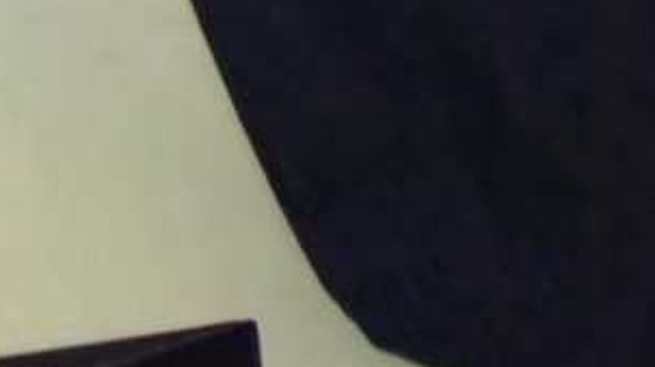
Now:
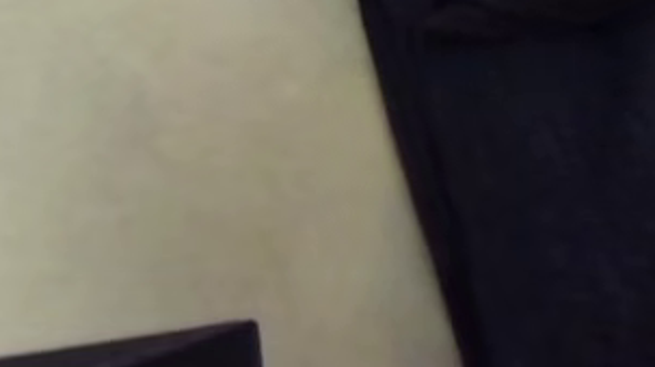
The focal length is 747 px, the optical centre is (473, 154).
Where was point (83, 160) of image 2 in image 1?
out of view
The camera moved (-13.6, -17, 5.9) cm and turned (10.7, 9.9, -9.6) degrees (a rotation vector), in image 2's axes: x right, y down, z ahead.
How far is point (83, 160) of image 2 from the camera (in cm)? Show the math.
Same point in image 1: out of view, so can't triangulate
Depth by eye ≈ 14.9 cm
